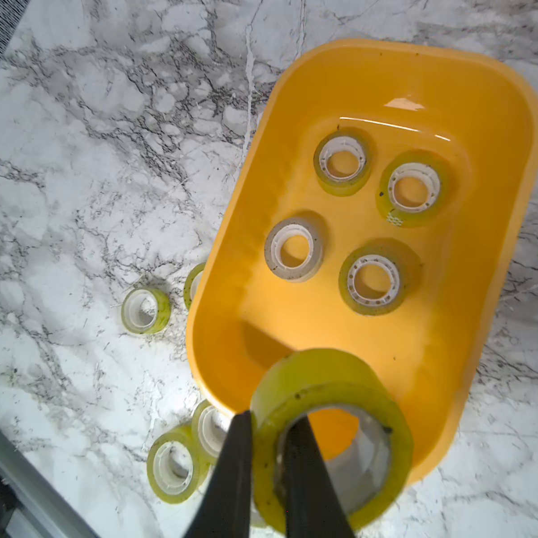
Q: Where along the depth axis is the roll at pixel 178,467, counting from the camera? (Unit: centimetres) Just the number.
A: 25.5
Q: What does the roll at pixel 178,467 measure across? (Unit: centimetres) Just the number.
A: 4.9
